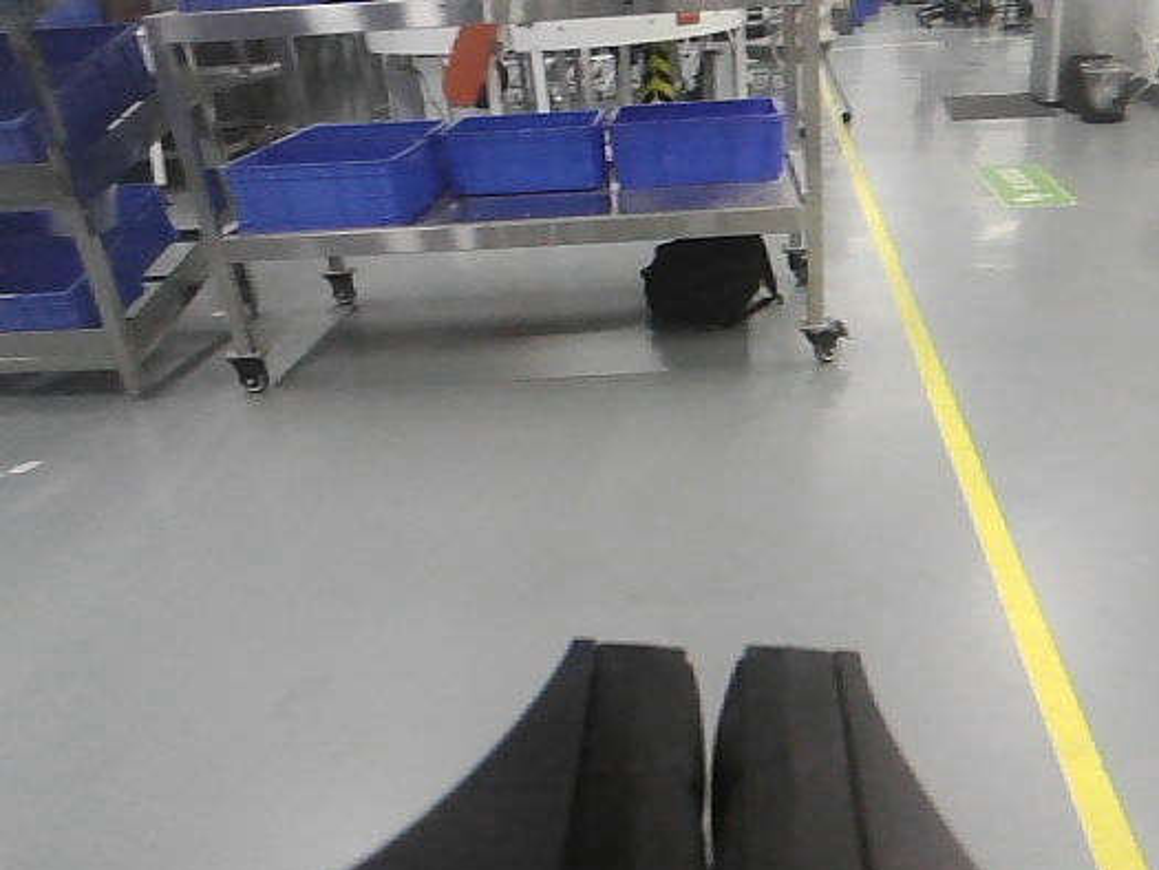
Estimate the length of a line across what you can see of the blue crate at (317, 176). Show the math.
Real size ~ 50.2 cm
Edges: (231, 181), (440, 171)
Size in pixels = sqrt((440 - 231)**2 + (181 - 171)**2) = 209 px
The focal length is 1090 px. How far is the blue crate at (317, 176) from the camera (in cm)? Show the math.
Distance from the camera = focal length * real size / size in pixels = 1090 * 50.2 / 209 = 261.8 cm
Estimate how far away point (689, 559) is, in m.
1.87
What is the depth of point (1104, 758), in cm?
138.8
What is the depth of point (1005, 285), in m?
3.08
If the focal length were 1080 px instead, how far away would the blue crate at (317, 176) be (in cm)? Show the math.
Distance from the camera = focal length * real size / size in pixels = 1080 * 50.2 / 209 = 259.4 cm
